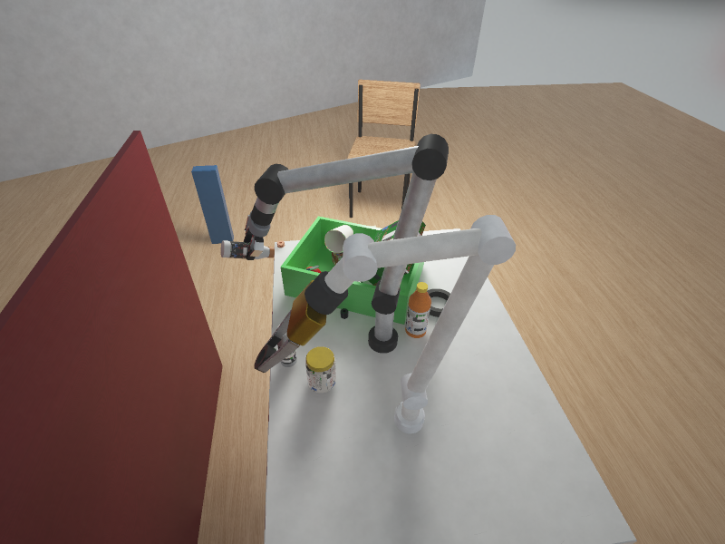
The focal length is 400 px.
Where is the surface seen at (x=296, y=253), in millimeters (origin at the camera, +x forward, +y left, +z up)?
(1307, 213, 60)

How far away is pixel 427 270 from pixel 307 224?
166.0 centimetres

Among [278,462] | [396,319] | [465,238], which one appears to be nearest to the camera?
[465,238]

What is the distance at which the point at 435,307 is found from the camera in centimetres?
124.9

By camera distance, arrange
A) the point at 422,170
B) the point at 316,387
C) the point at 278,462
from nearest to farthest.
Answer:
the point at 422,170, the point at 278,462, the point at 316,387

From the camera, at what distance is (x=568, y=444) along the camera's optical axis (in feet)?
3.116

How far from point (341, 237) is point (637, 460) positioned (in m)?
1.520

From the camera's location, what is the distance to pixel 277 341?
32.14 inches

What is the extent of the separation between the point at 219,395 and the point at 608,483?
166.6 centimetres

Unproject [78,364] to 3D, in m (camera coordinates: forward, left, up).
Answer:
(0.810, 0.570, -0.184)

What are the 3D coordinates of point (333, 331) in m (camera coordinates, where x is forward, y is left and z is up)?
(1.203, 0.088, -0.177)

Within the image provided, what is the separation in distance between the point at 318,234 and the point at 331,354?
575mm

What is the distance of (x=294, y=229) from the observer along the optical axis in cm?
286.6

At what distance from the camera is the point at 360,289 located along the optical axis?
1.192 m

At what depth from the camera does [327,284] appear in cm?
67.9

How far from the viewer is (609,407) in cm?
184.0

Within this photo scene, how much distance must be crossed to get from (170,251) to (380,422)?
92.0 cm

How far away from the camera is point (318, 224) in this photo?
1.440 m

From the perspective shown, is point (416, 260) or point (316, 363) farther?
point (316, 363)

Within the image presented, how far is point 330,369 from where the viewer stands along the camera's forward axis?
99.6 cm

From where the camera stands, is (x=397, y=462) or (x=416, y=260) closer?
(x=416, y=260)

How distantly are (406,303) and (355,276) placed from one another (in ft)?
1.770
